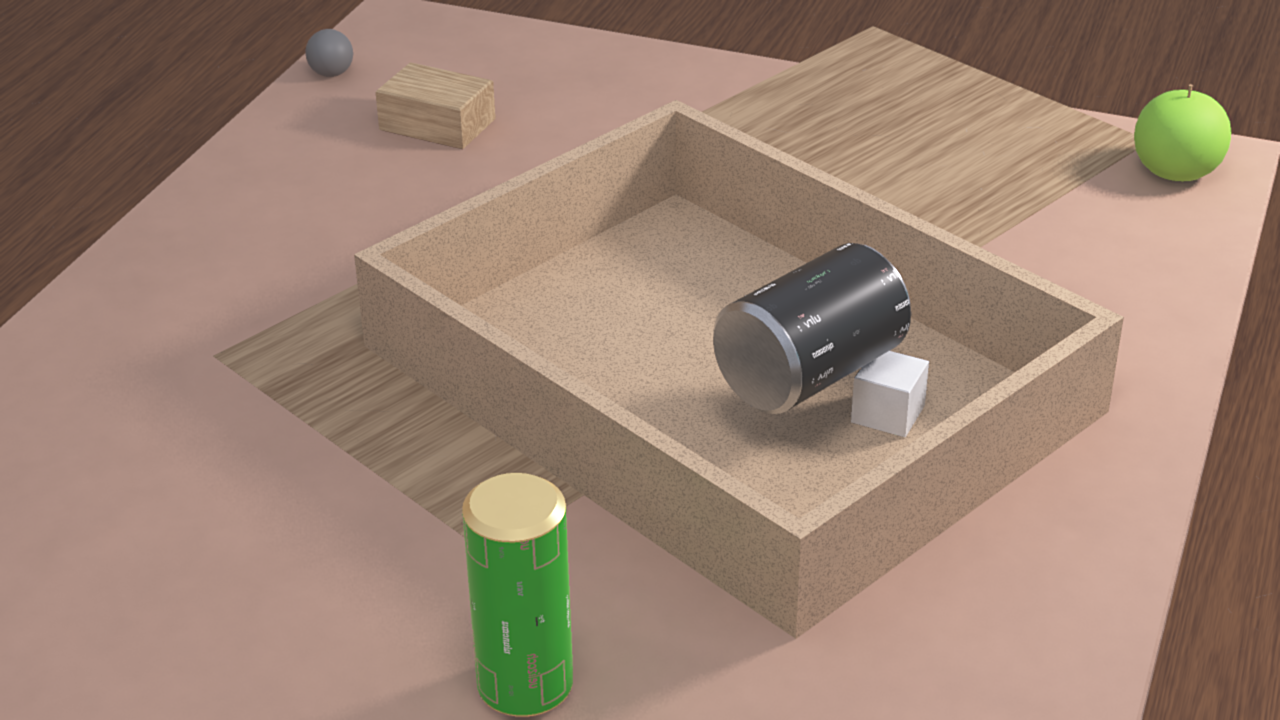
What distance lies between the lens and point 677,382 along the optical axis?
51.85 inches

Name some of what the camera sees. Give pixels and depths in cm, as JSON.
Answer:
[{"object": "block", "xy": [435, 105], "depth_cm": 156.1}, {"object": "can", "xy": [811, 327], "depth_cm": 119.0}]

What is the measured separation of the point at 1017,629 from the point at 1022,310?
0.819 feet

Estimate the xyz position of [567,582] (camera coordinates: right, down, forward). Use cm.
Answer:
(-3.8, 11.7, 104.5)

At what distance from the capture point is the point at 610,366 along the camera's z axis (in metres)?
1.33

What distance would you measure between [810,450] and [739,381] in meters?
0.07

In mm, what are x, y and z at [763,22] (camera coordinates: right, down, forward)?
(208, -568, 3341)

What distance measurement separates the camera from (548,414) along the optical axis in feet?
4.00

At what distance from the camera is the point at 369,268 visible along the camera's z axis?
1308 mm

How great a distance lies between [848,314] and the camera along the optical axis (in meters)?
1.21

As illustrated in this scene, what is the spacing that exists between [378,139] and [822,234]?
0.40 meters

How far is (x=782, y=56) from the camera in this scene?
3.24 meters

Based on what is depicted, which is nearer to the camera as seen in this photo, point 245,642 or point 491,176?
point 245,642

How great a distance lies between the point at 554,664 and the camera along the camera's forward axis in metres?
1.06

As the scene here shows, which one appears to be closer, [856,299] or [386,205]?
[856,299]

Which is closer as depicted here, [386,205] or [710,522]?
[710,522]

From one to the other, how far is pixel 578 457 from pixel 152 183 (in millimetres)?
1882

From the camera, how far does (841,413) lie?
1.29m
